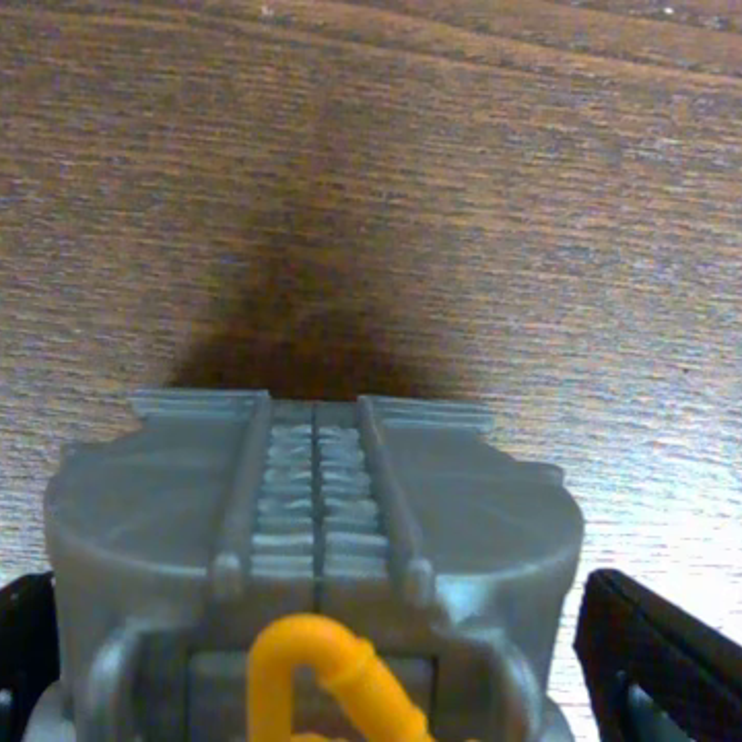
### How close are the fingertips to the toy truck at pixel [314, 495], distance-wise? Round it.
About 0.03 m

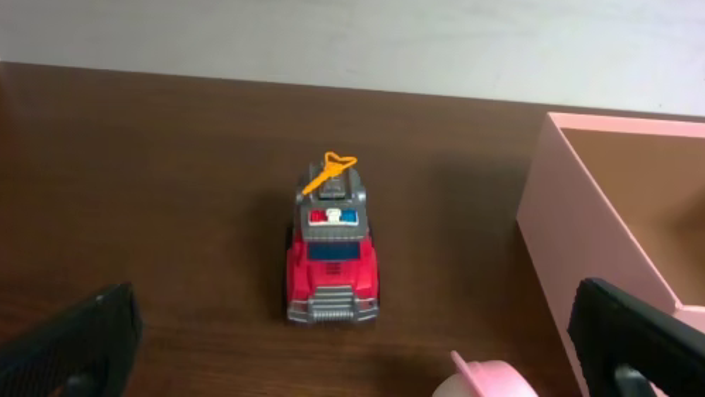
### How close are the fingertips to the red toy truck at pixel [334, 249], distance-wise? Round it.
About 0.19 m

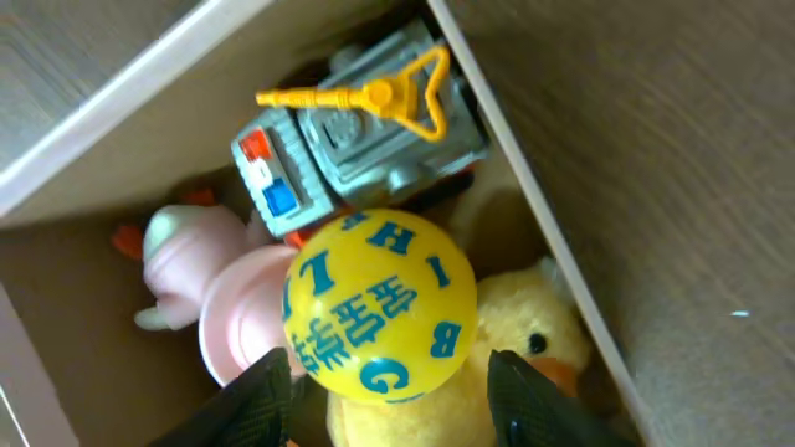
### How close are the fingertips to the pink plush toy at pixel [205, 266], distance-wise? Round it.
About 0.12 m

